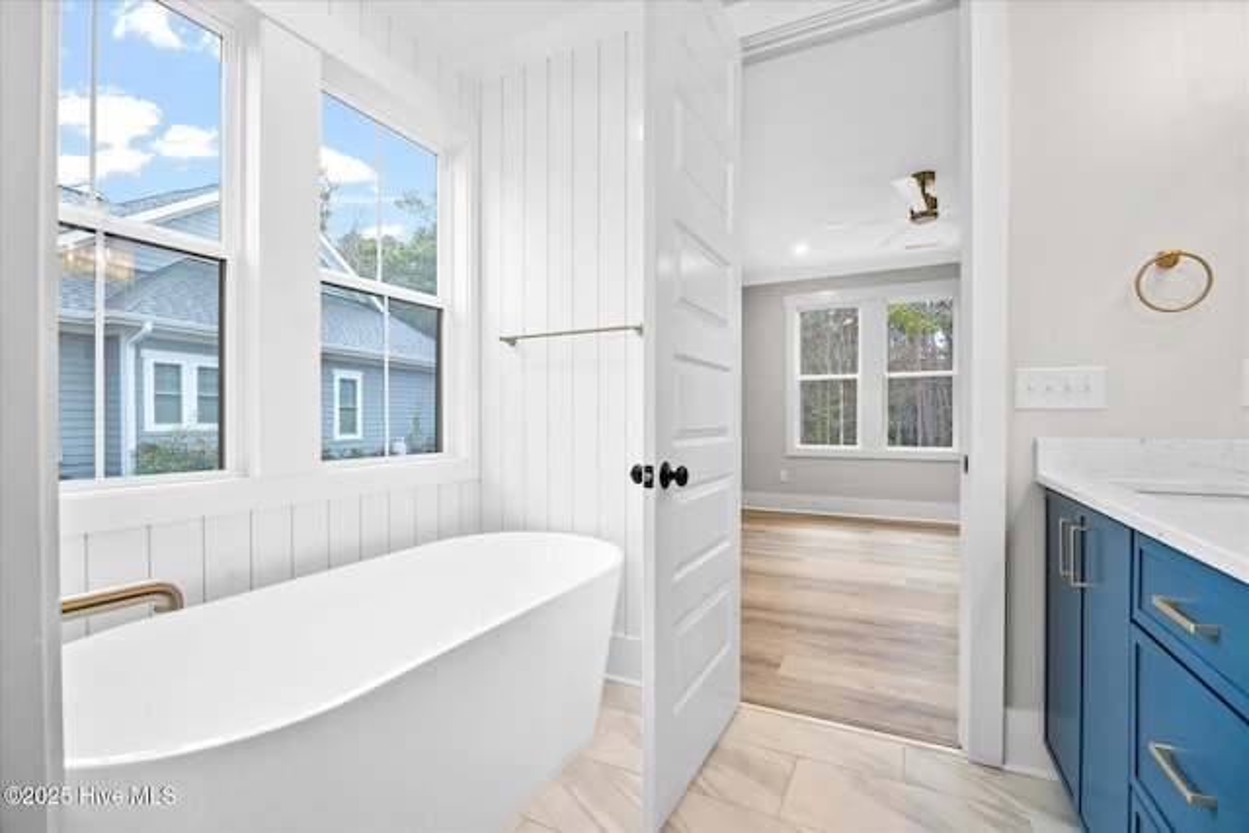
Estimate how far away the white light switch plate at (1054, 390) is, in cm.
164.0
